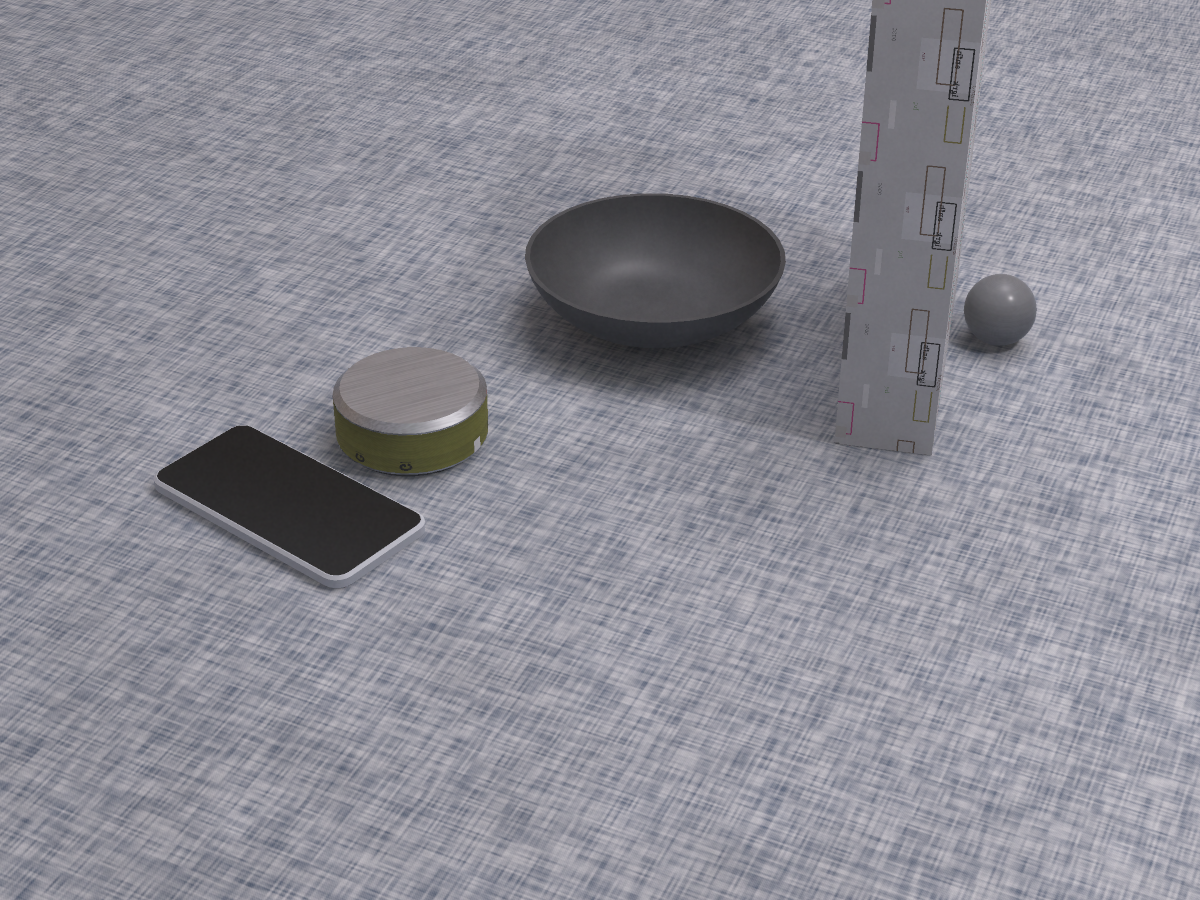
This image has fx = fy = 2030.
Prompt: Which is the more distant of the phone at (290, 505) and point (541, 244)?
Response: My answer is point (541, 244).

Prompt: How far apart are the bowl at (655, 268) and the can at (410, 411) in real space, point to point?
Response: Roughly 249 millimeters.

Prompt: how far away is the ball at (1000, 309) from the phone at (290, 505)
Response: Looks like 431 millimeters.

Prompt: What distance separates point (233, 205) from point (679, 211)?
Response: Best guess: 306 millimeters.

